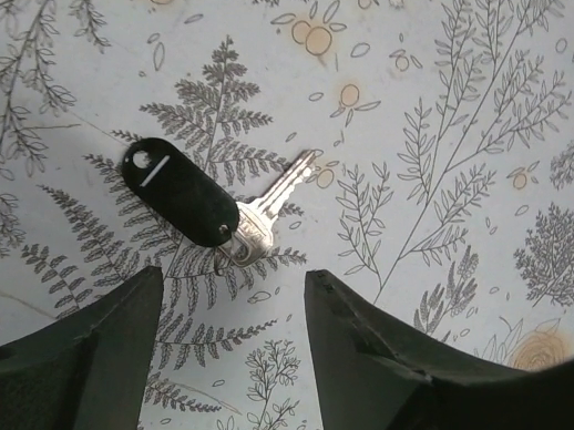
After turning the printed photo 180 degrees, which side of the dark key at pixel (159,173) is the plain silver key at pixel (253,235) on, left or right?
Left.
Which way, left or right, would the dark key at pixel (159,173) travel in the picture if someone kicked it straight away from the plain silver key at pixel (253,235)?
Left.
